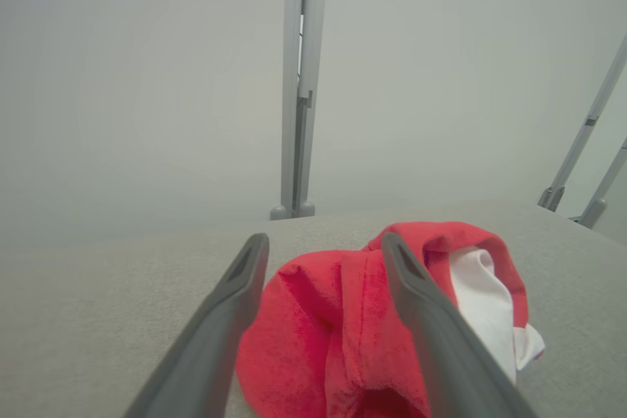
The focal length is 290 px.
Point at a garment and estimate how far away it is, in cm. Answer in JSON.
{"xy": [328, 360], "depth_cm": 16.0}
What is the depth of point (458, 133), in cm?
77.1
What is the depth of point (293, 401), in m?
0.163
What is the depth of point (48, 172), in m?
0.470
